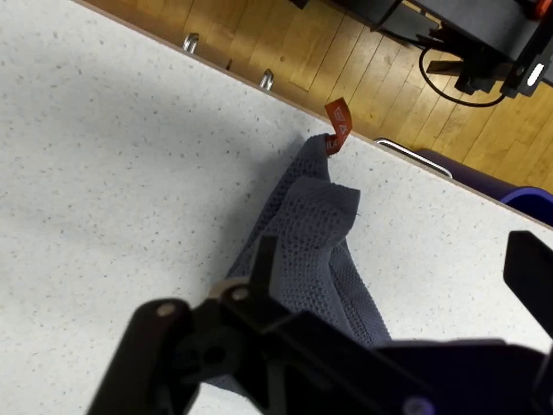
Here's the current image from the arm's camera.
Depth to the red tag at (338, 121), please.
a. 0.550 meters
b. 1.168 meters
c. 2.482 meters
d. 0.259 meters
d.
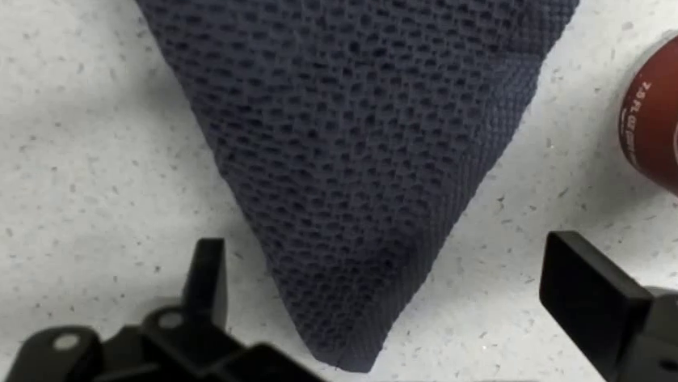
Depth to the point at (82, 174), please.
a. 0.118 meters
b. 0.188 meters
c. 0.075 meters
b.
